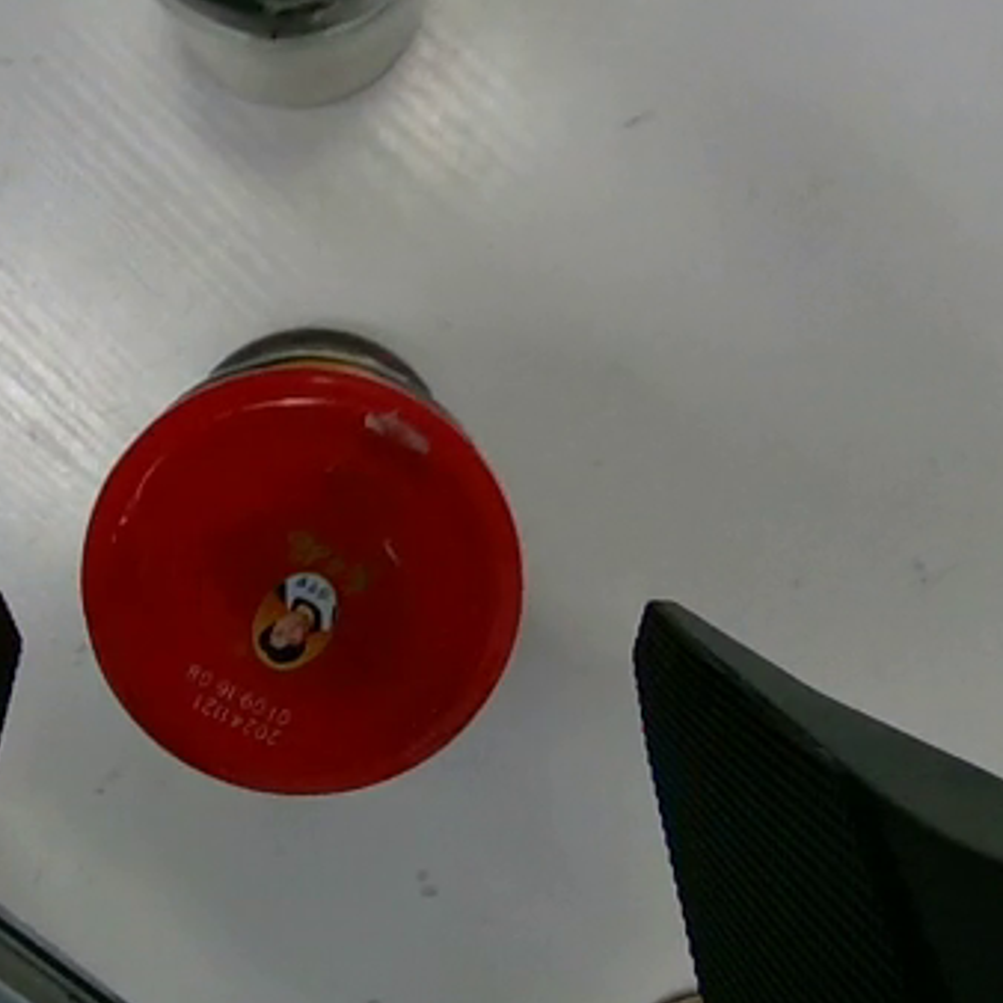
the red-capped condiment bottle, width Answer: approx. 0.064 m
